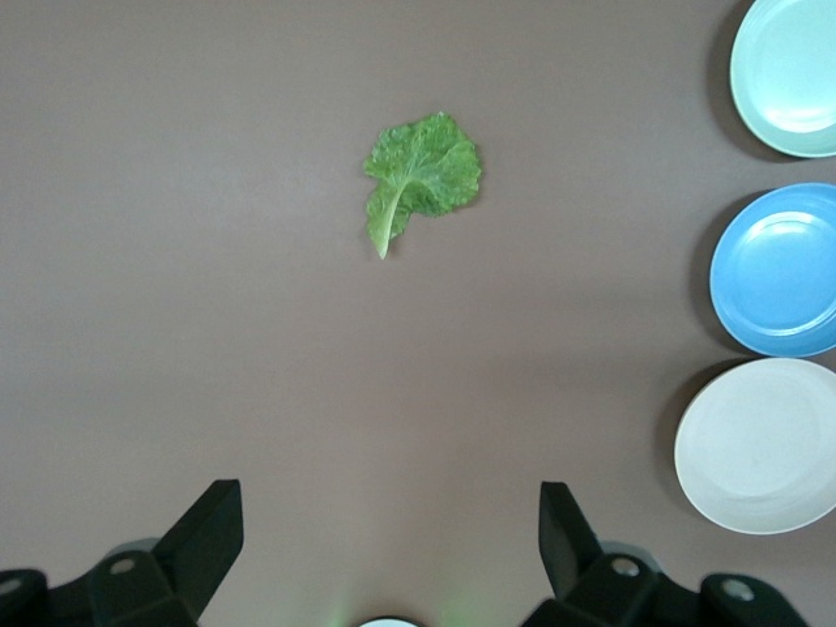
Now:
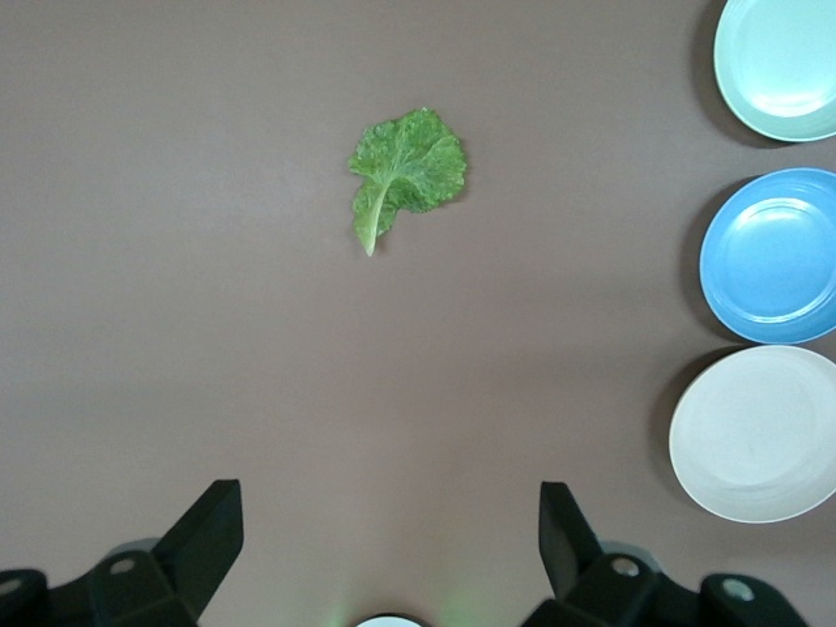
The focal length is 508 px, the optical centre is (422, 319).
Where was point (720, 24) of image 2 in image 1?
[737, 38]
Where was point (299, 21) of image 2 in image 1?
[318, 22]
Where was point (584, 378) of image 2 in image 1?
[592, 385]
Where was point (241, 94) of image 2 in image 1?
[257, 93]
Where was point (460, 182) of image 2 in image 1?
[474, 187]
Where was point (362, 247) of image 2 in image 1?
[375, 250]
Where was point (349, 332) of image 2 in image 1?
[358, 334]
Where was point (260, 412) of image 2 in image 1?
[266, 412]
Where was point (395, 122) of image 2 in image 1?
[411, 125]
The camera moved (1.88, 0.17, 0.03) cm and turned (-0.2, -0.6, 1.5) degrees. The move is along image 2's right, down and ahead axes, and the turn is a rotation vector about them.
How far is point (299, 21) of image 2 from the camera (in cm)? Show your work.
Same point in image 1: (318, 22)
Lens distortion: small
Corrected for the turn = (318, 22) rotated by (0.2, 0.6, -1.5) degrees = (316, 23)
Disparity in x = 316 − 299 = 17 px
Pixels from centre = 316 − 422 = -106 px
Depth = (focal length × move right − pixels from centre × move ahead) ÷ disparity = (508 × 1.88 − (-106) × 0.03) ÷ 17 = (955.04 − (-3.18)) ÷ 17 = 958.22 ÷ 17 = 56.4 cm
